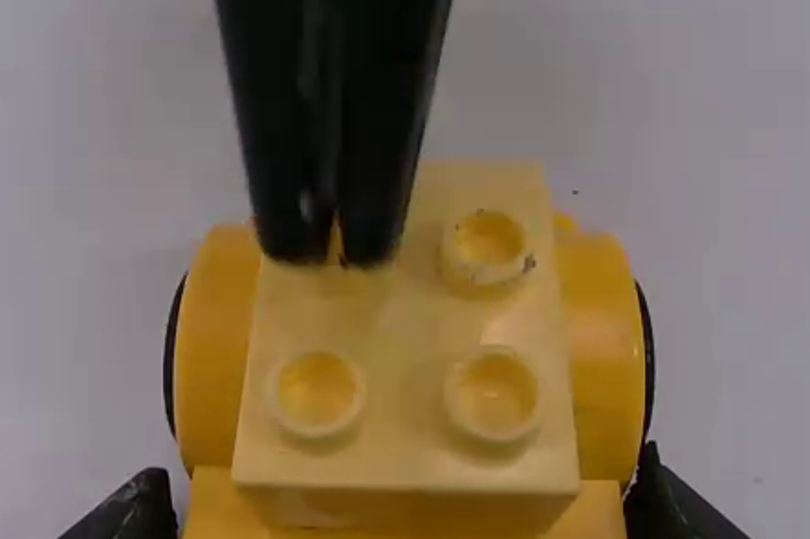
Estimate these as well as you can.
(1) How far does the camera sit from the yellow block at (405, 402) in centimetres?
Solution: ~7.0 centimetres.
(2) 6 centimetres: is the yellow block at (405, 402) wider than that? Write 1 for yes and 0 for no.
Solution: 0
